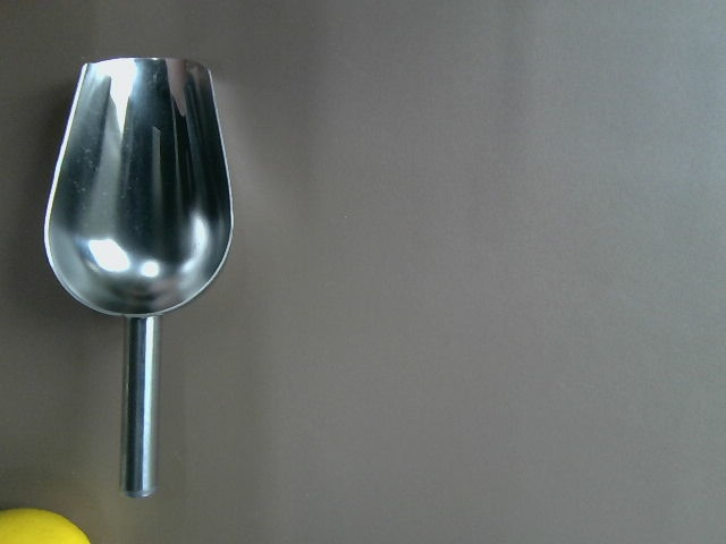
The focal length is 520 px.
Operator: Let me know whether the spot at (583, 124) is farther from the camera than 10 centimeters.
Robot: Yes
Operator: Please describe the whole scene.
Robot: A shiny metal scoop lies on a plain grey-brown surface, with its handle pointing toward the bottom of the photo. Part of a rounded yellow object shows in the bottom left corner. The rest of the surface is empty.
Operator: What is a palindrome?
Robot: A palindrome is a word or phrase that reads the same forwards and backwards, such as "level".
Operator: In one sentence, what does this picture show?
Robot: It shows a polished metal scoop on a plain grey-brown surface, with the edge of something yellow and rounded in the lower left corner.
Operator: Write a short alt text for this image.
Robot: Metal scoop on a plain surface
